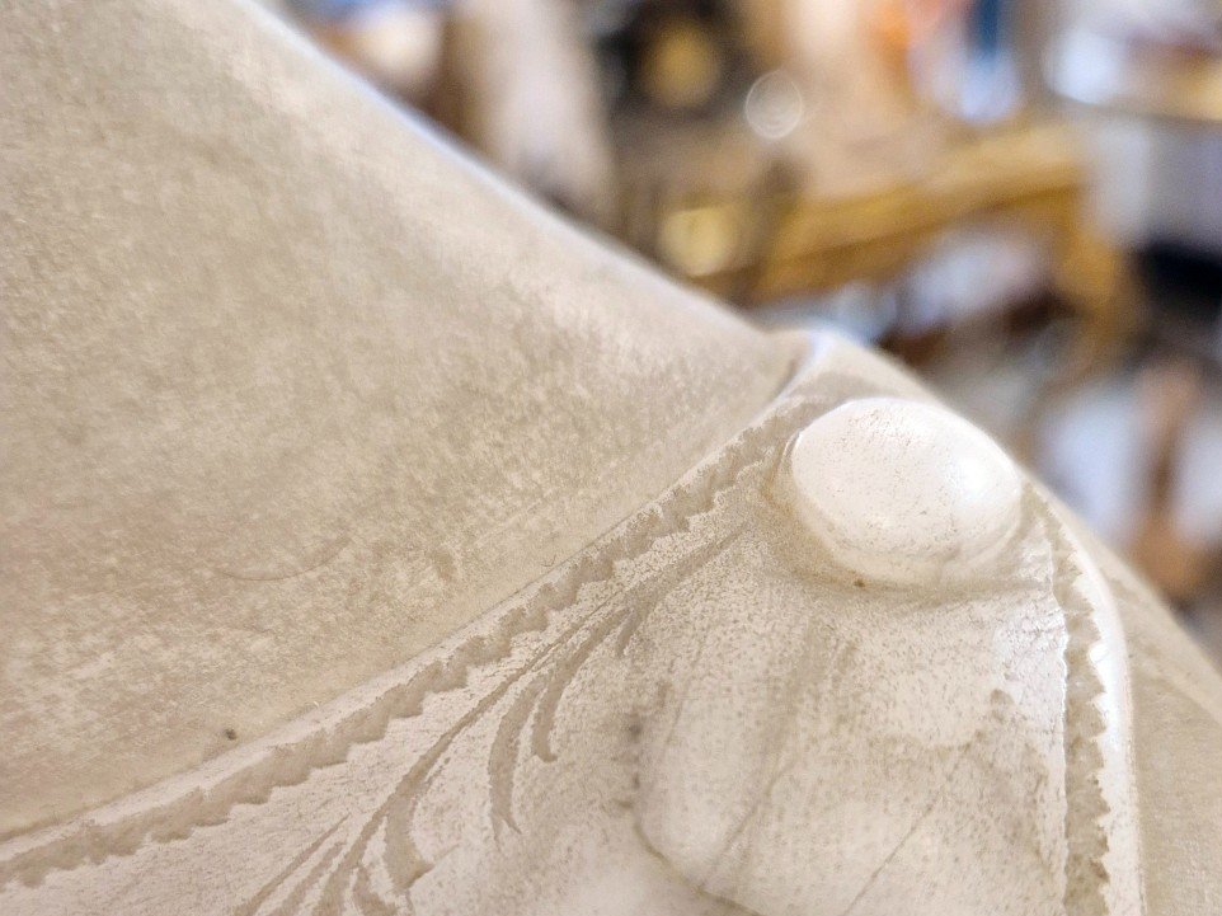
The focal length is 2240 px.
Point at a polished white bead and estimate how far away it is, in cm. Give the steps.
Position in the image: (905, 491)
Opposite edges: (788, 458), (1014, 521)
Size in the image = √((1014 - 788)² + (521 - 458)²) = 235 px
True size ≈ 1.4 cm
Distance from the camera = focal length × true size / size in the image = 2240 × 1.4 / 235 = 13.3 cm
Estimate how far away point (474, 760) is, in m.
0.132
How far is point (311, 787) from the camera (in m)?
0.131
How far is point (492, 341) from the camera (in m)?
0.136
